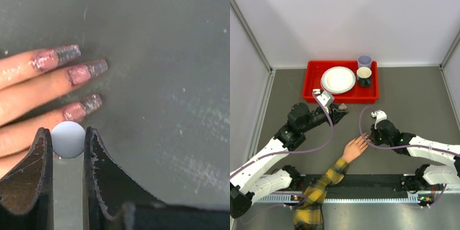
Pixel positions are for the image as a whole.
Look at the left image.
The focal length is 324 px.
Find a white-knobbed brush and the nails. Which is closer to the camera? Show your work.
White-knobbed brush: pixel (68, 138), depth ≈ 13.2 cm
Nails: pixel (68, 54), depth ≈ 16.8 cm
Comparison: 13.2 < 16.8
Closer: white-knobbed brush
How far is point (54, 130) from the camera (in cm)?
13.5
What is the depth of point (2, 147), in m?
0.184
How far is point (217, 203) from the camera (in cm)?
18.0
